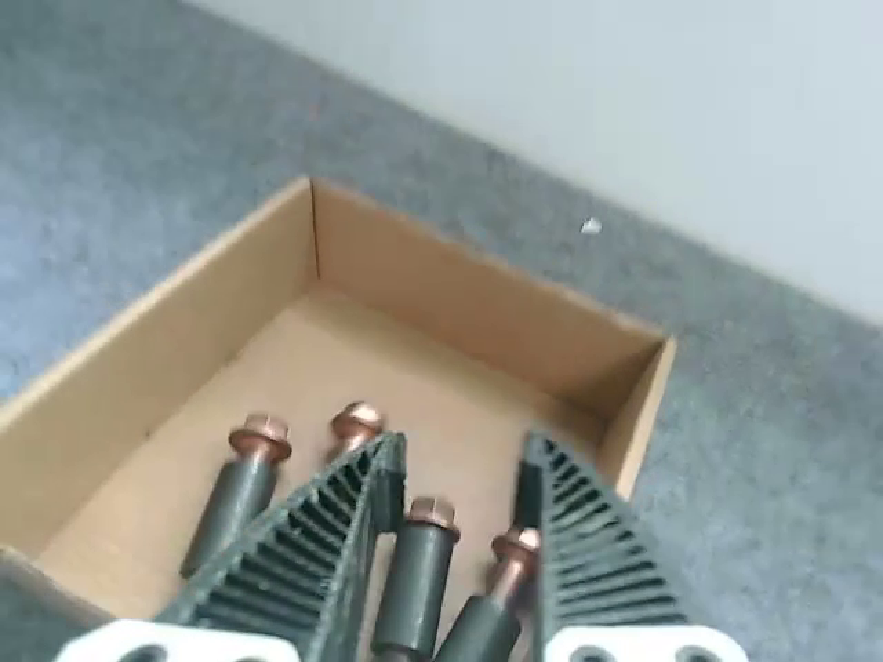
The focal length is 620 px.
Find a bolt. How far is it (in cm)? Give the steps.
Location: (356, 424)
Edge pixels: (336, 437), (378, 410)
Size in pixels = √((378 − 336)² + (437 − 410)²) = 50 px
Physical size ≈ 1.6 cm
Distance = focal length × physical size ÷ size in pixels = 620 × 1.6 ÷ 50 = 19.8 cm
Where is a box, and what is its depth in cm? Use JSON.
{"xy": [329, 302], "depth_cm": 26.9}
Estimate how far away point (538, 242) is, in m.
0.324
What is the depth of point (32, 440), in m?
0.165
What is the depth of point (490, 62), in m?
0.345
